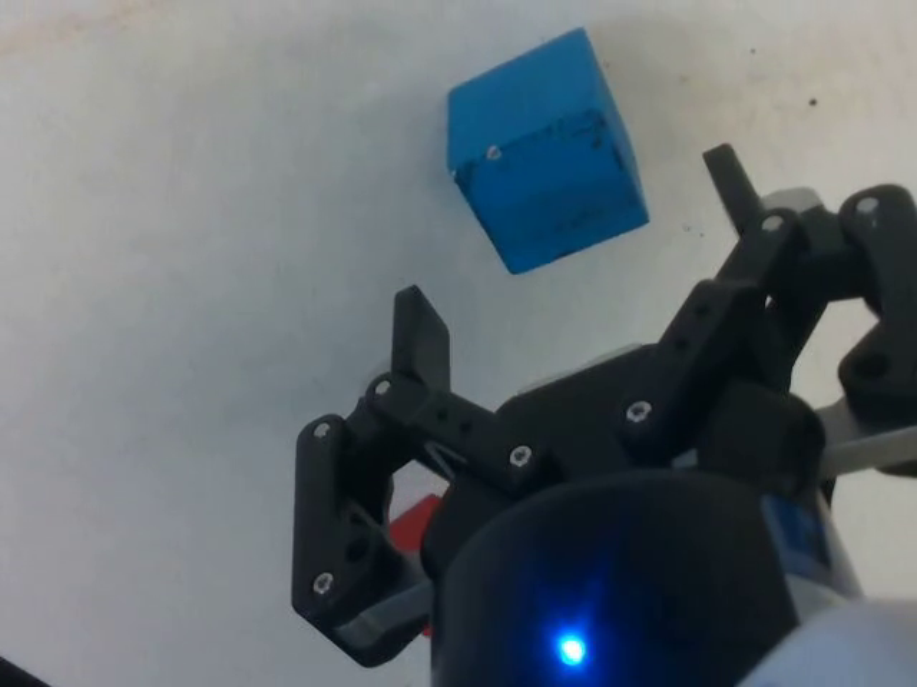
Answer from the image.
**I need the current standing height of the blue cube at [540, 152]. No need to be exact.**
5 centimetres

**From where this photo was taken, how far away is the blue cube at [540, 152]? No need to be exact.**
26 centimetres

